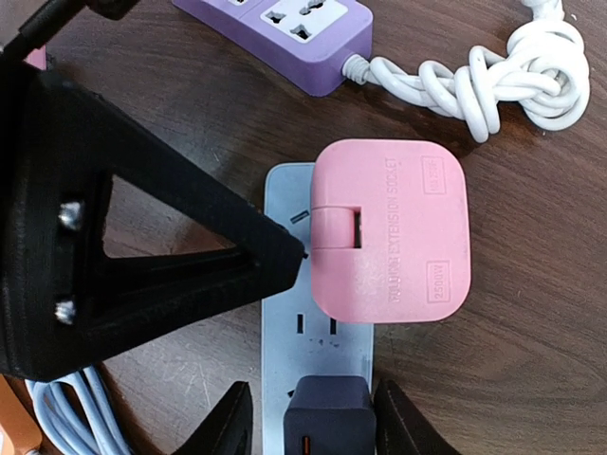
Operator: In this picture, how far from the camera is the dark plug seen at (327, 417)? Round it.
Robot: 9 cm
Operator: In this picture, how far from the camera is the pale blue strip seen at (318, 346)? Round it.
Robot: 13 cm
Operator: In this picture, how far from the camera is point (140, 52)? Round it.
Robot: 18 cm
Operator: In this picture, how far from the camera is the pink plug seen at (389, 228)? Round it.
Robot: 11 cm
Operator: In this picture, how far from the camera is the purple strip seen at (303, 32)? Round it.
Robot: 14 cm
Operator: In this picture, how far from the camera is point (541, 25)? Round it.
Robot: 12 cm
